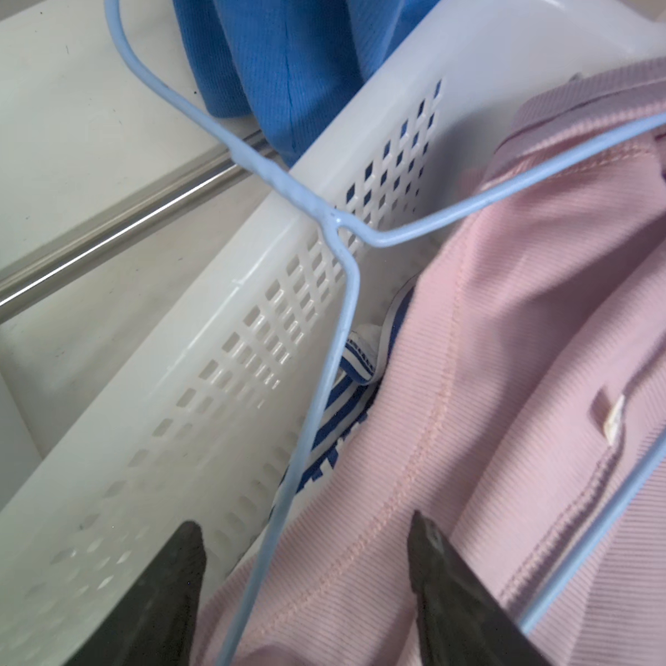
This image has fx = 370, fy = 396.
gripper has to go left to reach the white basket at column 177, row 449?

Yes

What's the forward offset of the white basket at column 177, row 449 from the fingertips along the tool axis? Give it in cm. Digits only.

3.3

